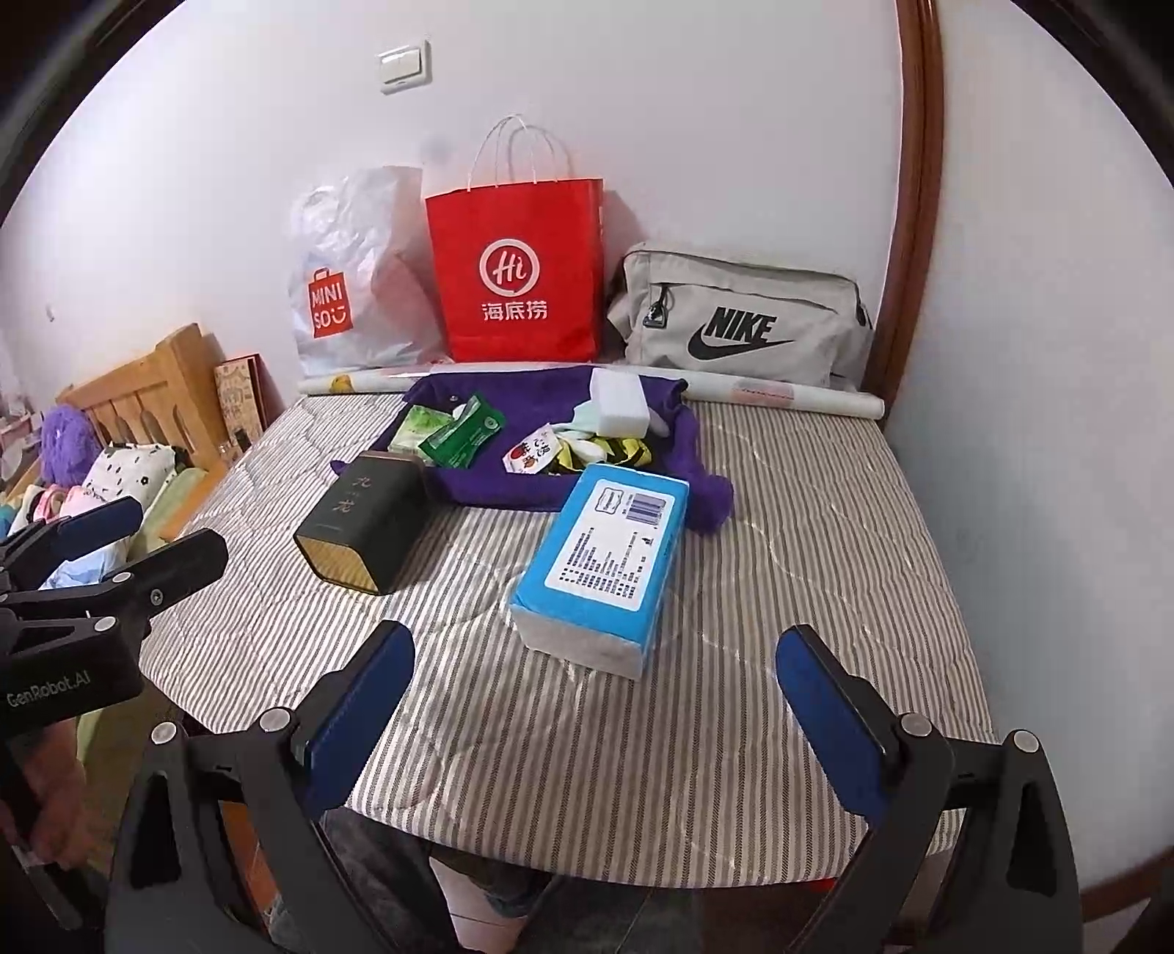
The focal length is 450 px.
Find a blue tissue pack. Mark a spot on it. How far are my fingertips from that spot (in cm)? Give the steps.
Where the fingertips would meet: at (600, 624), depth ≈ 12.9 cm
Blue tissue pack: at (606, 566), depth ≈ 30.2 cm
Forward = object depth − fingertip depth = 30.2 − 12.9 = 17.3 cm
Right of the fingertips ≈ 0.5 cm
Down from the fingertips ≈ 0.8 cm
Total distance = √(forward² + right² + down²) = √(17.3² + 0.5² + 0.8²) = 17.3 cm
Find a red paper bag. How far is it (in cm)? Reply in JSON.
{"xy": [518, 276], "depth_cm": 55.9}
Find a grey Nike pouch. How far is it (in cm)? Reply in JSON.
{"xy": [742, 323], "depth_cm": 53.7}
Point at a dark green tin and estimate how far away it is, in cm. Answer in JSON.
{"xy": [367, 518], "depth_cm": 33.5}
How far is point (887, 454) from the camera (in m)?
0.501
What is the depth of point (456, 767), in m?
0.251
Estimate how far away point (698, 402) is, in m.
0.578
